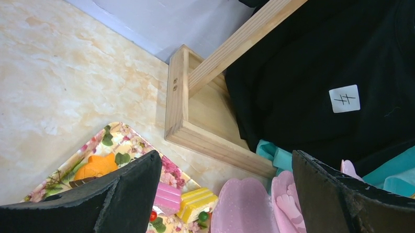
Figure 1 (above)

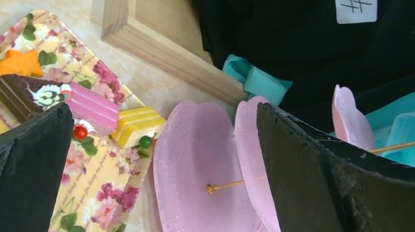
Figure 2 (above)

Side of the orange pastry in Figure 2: left.
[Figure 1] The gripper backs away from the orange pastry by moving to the right.
